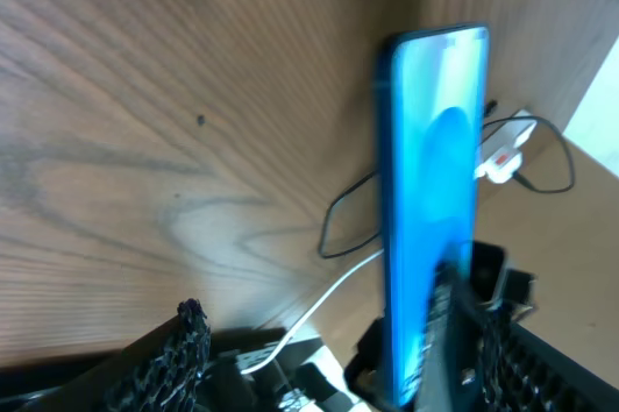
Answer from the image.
**The phone — left of the gripper or not?**
No

**Along the approach direction, how far is the phone past the fingertips in mm? No need to be exact.**
56 mm

